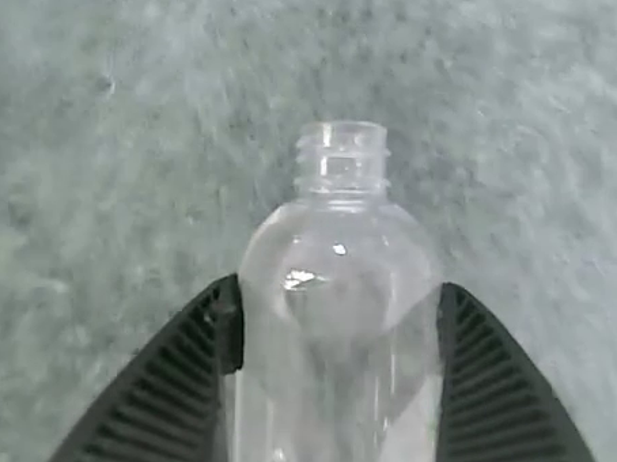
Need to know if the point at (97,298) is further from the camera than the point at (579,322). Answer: no
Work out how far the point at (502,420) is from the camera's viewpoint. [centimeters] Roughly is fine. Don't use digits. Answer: nine centimetres
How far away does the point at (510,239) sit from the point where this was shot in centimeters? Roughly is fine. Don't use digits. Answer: twenty centimetres
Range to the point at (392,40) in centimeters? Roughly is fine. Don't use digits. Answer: twenty centimetres
